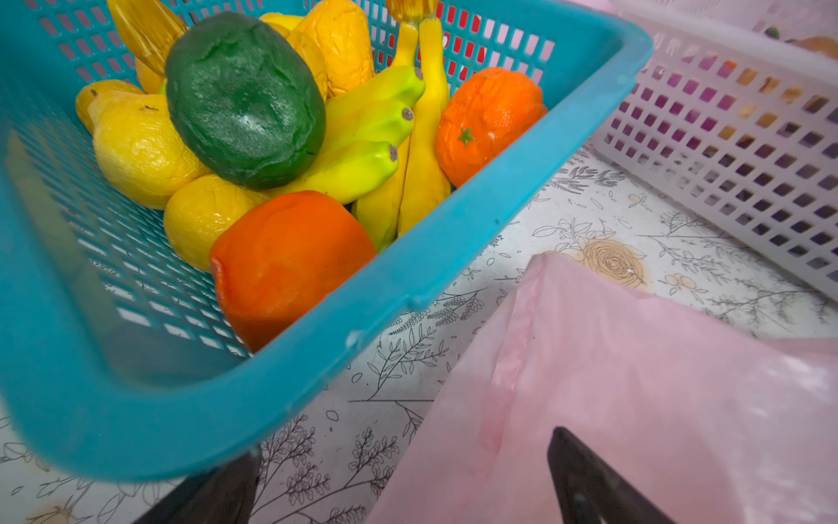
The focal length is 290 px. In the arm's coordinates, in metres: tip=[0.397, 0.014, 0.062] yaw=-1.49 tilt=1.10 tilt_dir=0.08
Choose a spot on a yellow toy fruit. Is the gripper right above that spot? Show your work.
Yellow toy fruit: pixel (149, 164)
Spot straight below the gripper: (404, 463)
Gap right in the picture ≈ -0.126 m
Gap up in the picture ≈ 0.117 m
Picture right, in the arm's axes = (cos(yaw), sin(yaw)) = (cos(-1.49), sin(-1.49)) = (0.081, -0.997)
Picture up, in the arm's axes = (-sin(yaw), cos(yaw)) = (0.997, 0.081)
Move = gap right × picture right + gap up × picture up = -0.126 × (0.081, -0.997) + 0.117 × (0.997, 0.081) = (0.106, 0.135) m
Target = tip + move = (0.397, 0.014) + (0.106, 0.135) = (0.503, 0.149) m
Length of the move = √(0.106² + 0.135²) = 0.172 m
Lined up (within 0.02 m)? 0.172 ≥ 0.02, so no
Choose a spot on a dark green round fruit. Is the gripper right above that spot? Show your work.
Dark green round fruit: pixel (245, 102)
Spot straight below the gripper: (404, 463)
Gap right in the picture ≈ -0.067 m
Gap up in the picture ≈ 0.117 m
Picture right, in the arm's axes = (cos(yaw), sin(yaw)) = (cos(-1.49), sin(-1.49)) = (0.081, -0.997)
Picture up, in the arm's axes = (-sin(yaw), cos(yaw)) = (0.997, 0.081)
Move = gap right × picture right + gap up × picture up = -0.067 × (0.081, -0.997) + 0.117 × (0.997, 0.081) = (0.111, 0.076) m
Target = tip + move = (0.397, 0.014) + (0.111, 0.076) = (0.508, 0.090) m
Length of the move = √(0.111² + 0.076²) = 0.135 m
Lined up (within 0.02 m)? 0.135 ≥ 0.02, so no
